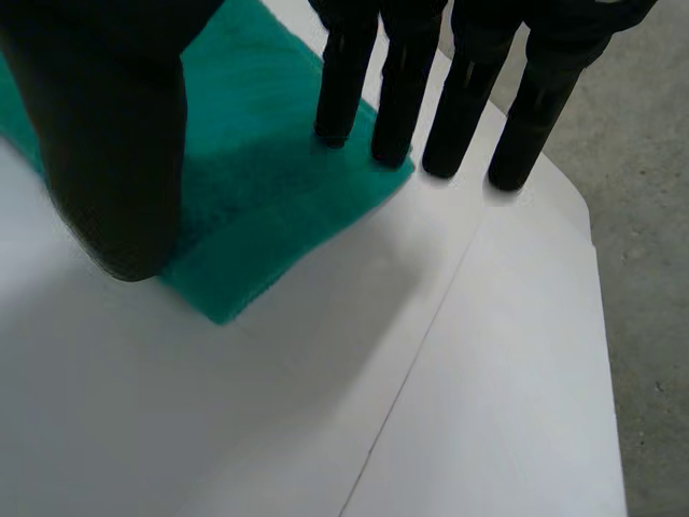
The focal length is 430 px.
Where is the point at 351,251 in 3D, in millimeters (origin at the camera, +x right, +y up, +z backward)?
(5, 1, -183)

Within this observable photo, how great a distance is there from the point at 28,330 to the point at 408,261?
15.2 cm

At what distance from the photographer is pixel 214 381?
12.1 cm

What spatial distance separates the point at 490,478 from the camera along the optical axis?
158 mm

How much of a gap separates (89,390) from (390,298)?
4.60 inches

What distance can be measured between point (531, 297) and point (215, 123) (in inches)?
8.15

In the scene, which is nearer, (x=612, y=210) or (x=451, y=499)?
(x=451, y=499)

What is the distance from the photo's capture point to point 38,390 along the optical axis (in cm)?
9.8

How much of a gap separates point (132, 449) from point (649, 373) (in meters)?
0.764

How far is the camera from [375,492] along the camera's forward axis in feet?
0.421

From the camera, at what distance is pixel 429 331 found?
186 mm

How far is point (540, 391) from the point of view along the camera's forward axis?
20.9 centimetres

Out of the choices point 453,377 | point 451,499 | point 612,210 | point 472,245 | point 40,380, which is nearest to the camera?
point 40,380

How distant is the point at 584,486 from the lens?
0.188 meters

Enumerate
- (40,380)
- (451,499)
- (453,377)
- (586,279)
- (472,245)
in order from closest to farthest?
1. (40,380)
2. (451,499)
3. (453,377)
4. (472,245)
5. (586,279)

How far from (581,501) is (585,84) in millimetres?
502

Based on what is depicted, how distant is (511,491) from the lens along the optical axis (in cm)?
16.1

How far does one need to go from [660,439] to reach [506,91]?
2.000 feet

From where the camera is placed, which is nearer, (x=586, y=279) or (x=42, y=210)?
(x=42, y=210)

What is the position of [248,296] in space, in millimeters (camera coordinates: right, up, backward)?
(-31, -14, -141)

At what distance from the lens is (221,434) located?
0.115m

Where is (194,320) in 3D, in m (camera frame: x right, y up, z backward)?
(-0.045, -0.020, -0.129)

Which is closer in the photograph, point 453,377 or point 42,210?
point 42,210
